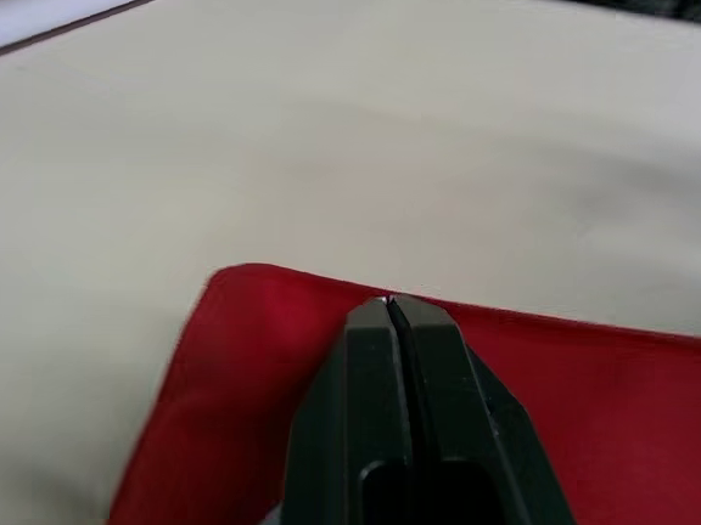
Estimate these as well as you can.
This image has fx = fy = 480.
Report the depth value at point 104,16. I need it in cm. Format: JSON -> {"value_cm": 37.3}
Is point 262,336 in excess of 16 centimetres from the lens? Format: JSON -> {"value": false}
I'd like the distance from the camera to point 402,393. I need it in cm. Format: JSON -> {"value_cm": 6.4}
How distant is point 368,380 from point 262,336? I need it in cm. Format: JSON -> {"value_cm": 4.2}
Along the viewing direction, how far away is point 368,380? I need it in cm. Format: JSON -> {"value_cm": 6.5}
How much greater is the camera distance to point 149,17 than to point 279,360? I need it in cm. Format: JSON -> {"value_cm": 27.6}
